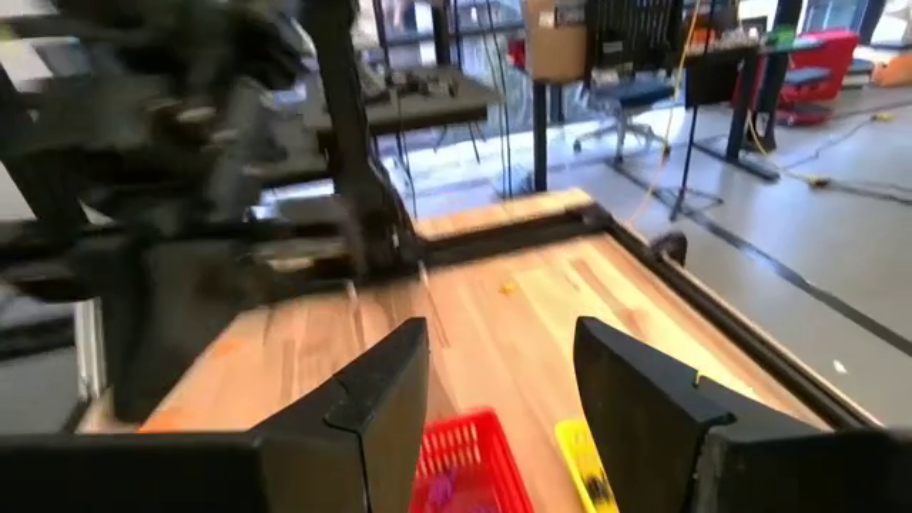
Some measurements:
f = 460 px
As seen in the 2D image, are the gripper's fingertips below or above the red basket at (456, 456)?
The gripper's fingertips appear above the red basket at (456, 456) in the 2D image.

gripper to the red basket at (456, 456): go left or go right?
left

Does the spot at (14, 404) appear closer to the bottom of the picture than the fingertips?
Yes.

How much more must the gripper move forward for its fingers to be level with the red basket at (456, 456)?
Around 0.226 meters forward.

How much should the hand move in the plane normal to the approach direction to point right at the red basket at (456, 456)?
Go 0.019 meters left and 0.256 meters down.

